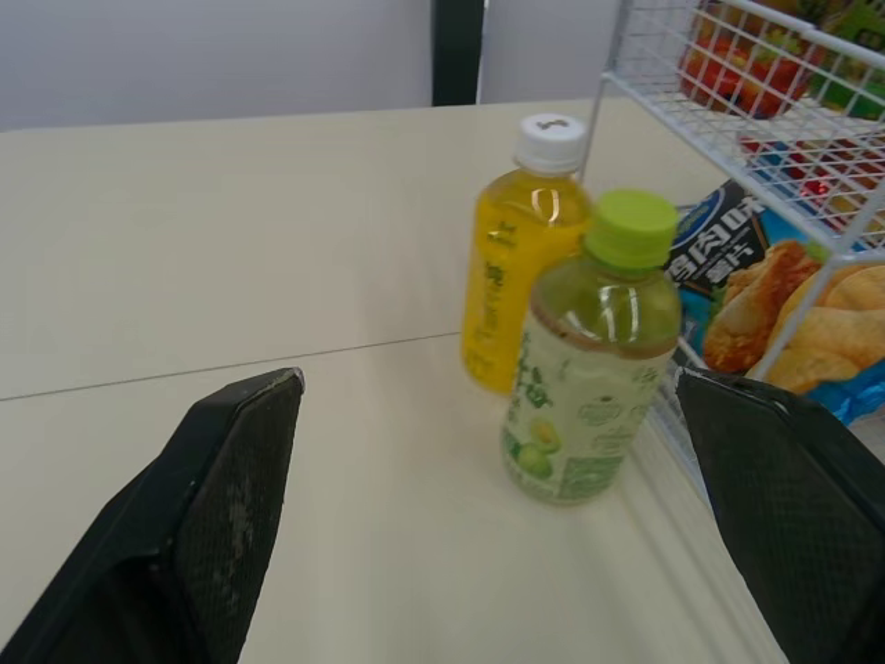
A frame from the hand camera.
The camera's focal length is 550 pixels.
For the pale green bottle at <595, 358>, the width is 6 cm.
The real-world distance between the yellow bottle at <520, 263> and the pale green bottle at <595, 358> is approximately 7 cm.
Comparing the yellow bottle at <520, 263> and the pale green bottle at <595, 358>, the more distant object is the yellow bottle.
